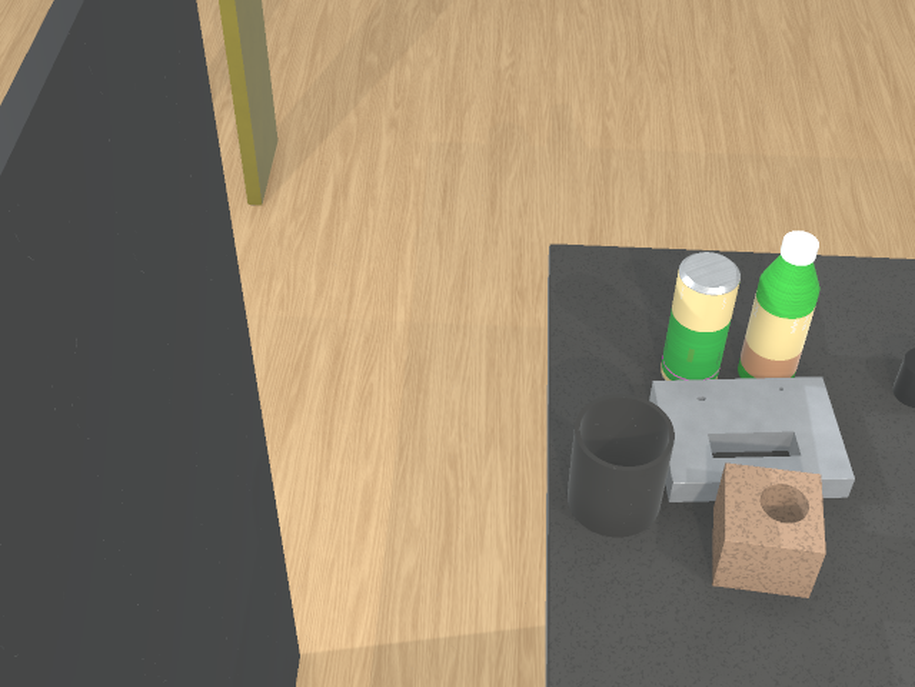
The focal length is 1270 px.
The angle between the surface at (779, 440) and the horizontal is 90°.
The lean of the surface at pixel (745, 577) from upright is 0°.
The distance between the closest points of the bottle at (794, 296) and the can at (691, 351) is 0.021 m.
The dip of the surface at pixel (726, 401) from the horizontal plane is 0°.
